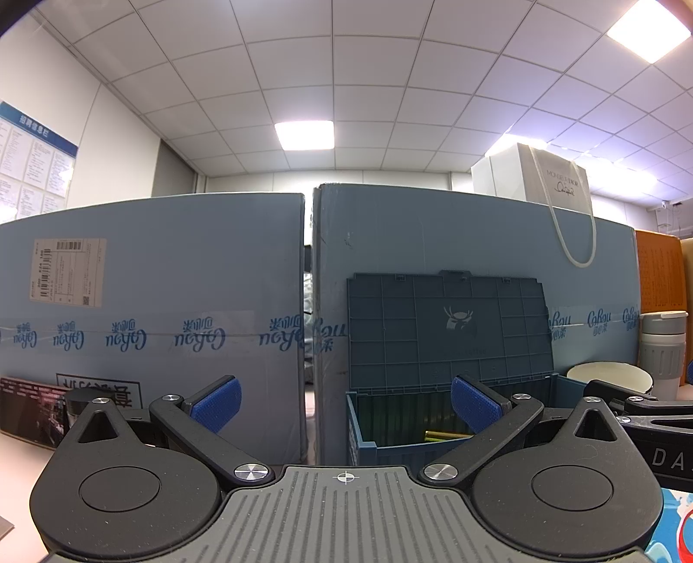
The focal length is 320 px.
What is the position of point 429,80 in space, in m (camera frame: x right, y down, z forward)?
(0.634, -1.724, 2.058)

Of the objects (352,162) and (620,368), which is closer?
(620,368)

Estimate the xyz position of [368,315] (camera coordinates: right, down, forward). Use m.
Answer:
(0.017, 0.013, 0.270)

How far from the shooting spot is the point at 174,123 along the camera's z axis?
2.443 meters

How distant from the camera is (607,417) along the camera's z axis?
6.9 centimetres

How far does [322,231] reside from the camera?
0.914 ft

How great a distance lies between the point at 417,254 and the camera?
28.7 cm

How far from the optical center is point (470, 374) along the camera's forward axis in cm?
26.3

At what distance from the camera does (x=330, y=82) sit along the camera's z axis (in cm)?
213.6

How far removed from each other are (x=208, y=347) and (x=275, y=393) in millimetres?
77

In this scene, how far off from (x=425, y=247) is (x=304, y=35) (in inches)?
84.65

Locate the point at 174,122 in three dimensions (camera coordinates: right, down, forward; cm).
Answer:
(-167.2, -170.5, 244.3)

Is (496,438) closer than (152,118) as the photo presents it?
Yes

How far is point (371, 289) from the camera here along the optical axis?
27.7cm

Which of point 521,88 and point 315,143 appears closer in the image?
point 521,88

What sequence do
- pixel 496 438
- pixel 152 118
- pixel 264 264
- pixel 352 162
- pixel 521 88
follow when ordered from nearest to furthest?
pixel 496 438 → pixel 264 264 → pixel 521 88 → pixel 152 118 → pixel 352 162

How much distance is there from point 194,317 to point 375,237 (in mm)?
185

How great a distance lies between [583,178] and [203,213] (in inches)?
19.49

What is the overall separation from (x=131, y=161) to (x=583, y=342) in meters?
3.203

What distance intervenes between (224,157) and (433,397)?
3.870m

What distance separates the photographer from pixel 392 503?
0.172 ft

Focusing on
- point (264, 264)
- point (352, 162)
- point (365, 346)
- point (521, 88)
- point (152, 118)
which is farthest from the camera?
point (352, 162)

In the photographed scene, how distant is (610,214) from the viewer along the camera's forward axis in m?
3.698
